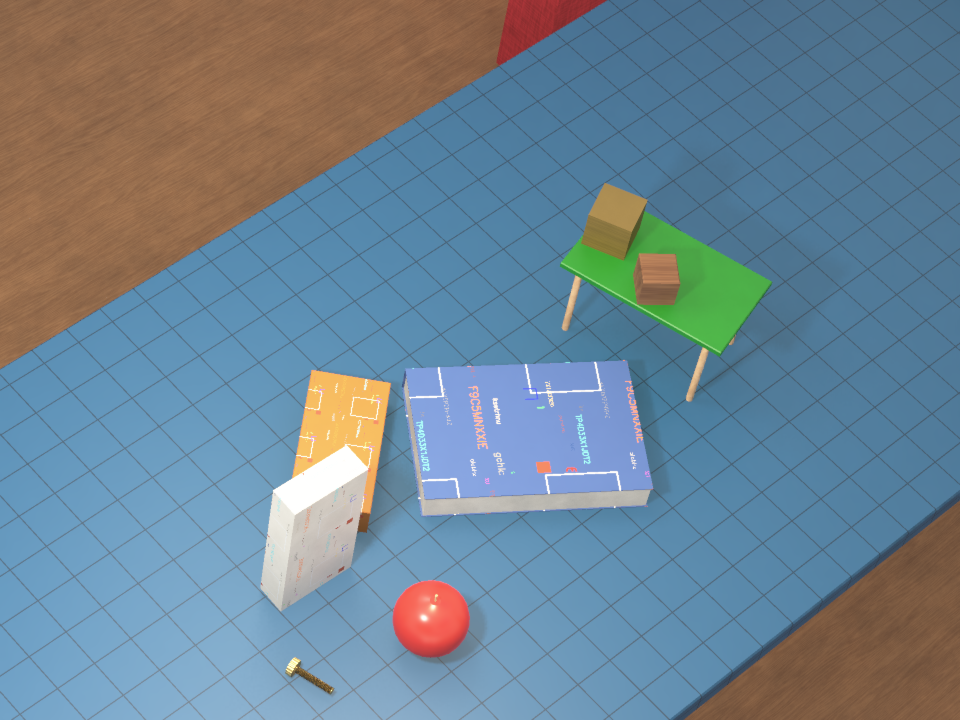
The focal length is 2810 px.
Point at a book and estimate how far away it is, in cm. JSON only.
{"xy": [525, 438], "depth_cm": 295.9}
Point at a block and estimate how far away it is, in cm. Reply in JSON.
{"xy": [614, 221], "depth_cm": 297.9}
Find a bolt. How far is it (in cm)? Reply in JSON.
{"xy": [306, 675], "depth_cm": 278.5}
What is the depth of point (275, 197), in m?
4.00
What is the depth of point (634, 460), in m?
2.96
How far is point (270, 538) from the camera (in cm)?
276.6
